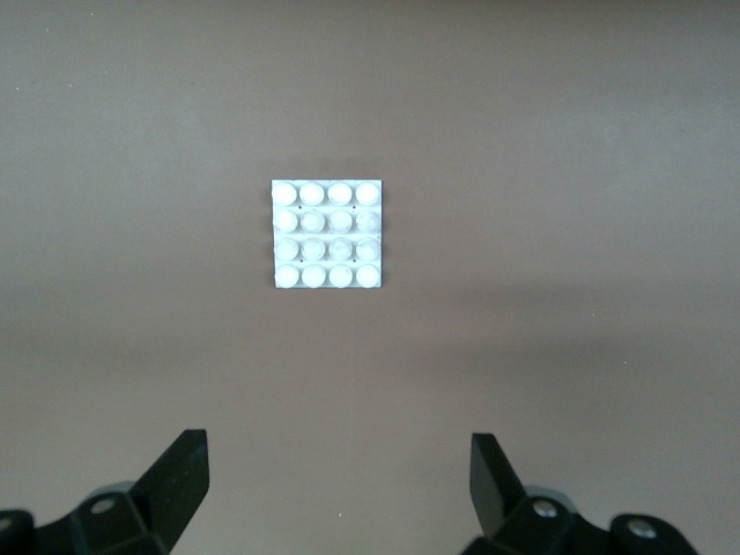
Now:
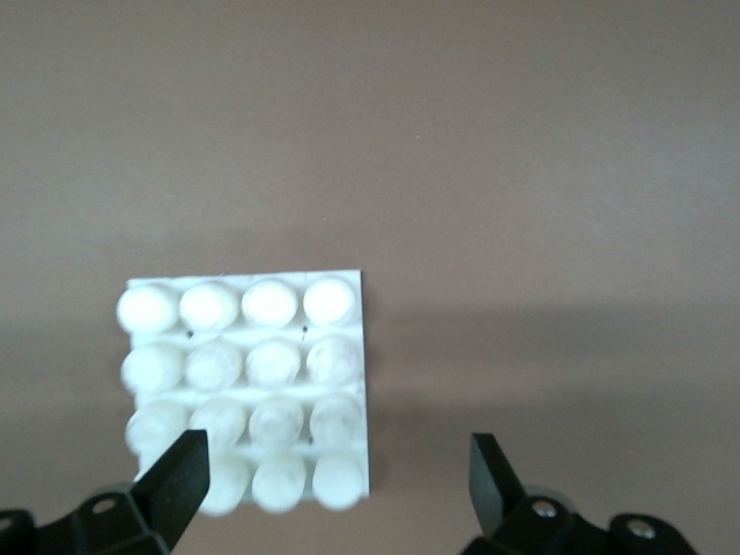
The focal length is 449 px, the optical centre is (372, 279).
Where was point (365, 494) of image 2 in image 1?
[379, 285]
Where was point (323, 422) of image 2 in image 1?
[362, 247]
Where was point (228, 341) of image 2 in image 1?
[318, 211]
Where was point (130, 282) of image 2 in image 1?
[272, 181]
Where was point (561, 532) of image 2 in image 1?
on the gripper
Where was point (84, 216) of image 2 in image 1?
[251, 148]
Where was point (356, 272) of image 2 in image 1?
[380, 180]
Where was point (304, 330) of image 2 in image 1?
[353, 207]
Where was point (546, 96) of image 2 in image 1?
[475, 97]
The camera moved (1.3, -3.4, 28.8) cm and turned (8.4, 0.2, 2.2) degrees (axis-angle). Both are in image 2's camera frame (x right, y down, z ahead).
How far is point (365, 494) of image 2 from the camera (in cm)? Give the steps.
In image 1: (379, 285)
Lens distortion: small
Corrected for the turn = (379, 285) rotated by (-8.4, -0.2, -2.2) degrees = (379, 351)
Disparity in y = 351 - 494 = -143 px
Pixels from centre = 351 - 279 = 72 px
Depth = (focal length * move down - pixels from centre * move ahead) / disparity = (449 * (-3.4) - 72 * 28.8) / (-143) = (-1526.6 - 2073.6) / (-143) = -3600.2 / (-143) = 25.2 cm
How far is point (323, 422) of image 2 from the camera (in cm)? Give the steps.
In image 1: (362, 247)
Lens distortion: small
Corrected for the turn = (362, 247) rotated by (-8.4, -0.2, -2.2) degrees = (360, 313)
Disparity in y = 313 - 422 = -109 px
Pixels from centre = 313 - 279 = 34 px
Depth = (focal length * move down - pixels from centre * move ahead) / disparity = (449 * (-3.4) - 34 * 28.8) / (-109) = (-1526.6 - 979.2) / (-109) = -2505.8 / (-109) = 23.0 cm
